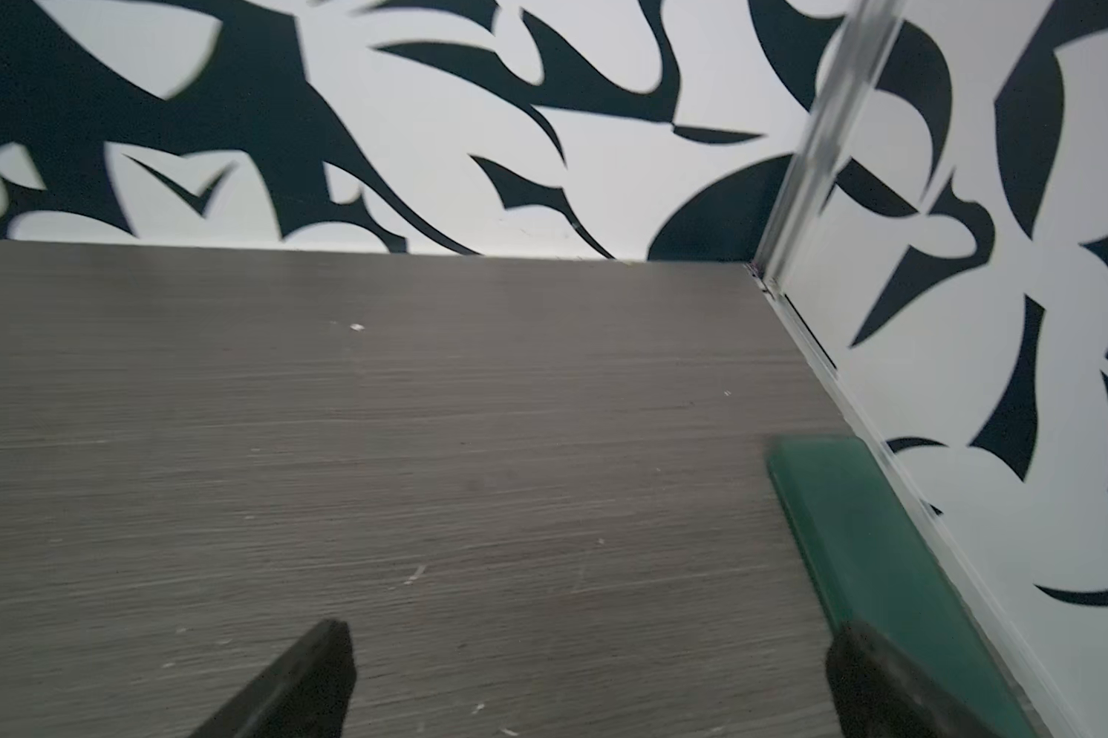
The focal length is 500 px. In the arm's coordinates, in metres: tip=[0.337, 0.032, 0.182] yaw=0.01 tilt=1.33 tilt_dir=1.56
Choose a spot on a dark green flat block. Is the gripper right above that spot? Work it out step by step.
Dark green flat block: at (878, 549)
Going straight down, the gripper lands: below the picture
Gap right in the picture ≈ 0.187 m
Gap up in the picture ≈ 0.116 m
Picture right, in the arm's axes = (cos(yaw), sin(yaw)) = (cos(0.01), sin(0.01)) = (1.000, 0.010)
Picture up, in the arm's axes = (-sin(yaw), cos(yaw)) = (-0.010, 1.000)
Move = gap right × picture right + gap up × picture up = 0.187 × (1.000, 0.010) + 0.116 × (-0.010, 1.000) = (0.186, 0.118) m
Target = tip + move = (0.337, 0.032) + (0.186, 0.118) = (0.523, 0.150) m
Length of the move = √(0.186² + 0.118²) = 0.220 m
Lined up (within 0.02 m)? 0.220 ≥ 0.02, so no
